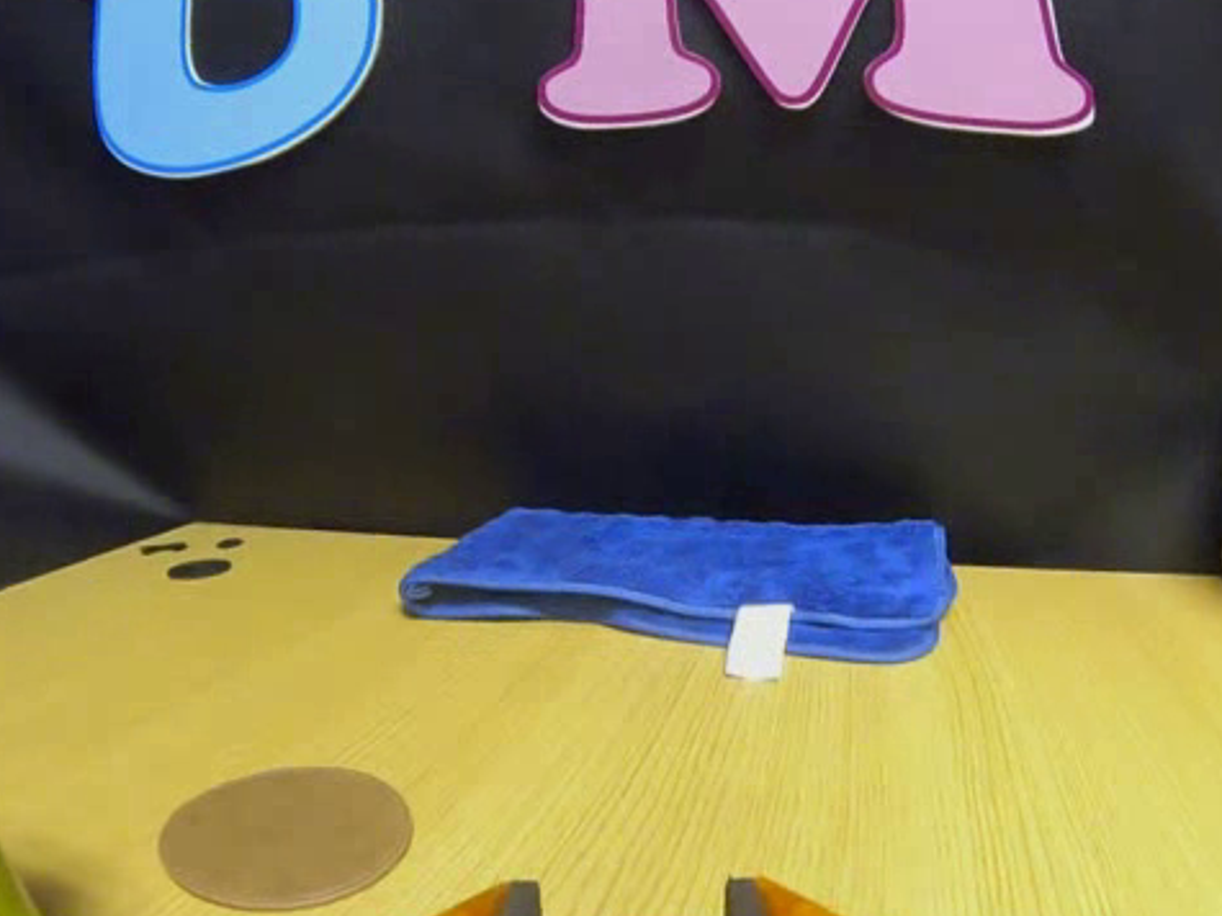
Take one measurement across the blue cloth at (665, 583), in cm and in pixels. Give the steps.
Physical size ≈ 37.0 cm
Edges: (408, 575), (953, 592)
Size in the image = √((953 - 408)² + (592 - 575)²) = 545 px
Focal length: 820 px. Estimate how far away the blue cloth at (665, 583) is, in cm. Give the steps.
Distance from the camera = focal length × physical size / size in the image = 820 × 37.0 / 545 = 55.7 cm
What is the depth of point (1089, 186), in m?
0.456
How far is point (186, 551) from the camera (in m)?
0.711
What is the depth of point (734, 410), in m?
0.603
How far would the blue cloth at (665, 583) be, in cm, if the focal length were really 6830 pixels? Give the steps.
Distance from the camera = focal length × physical size / size in the image = 6830 × 37.0 / 545 = 463.7 cm
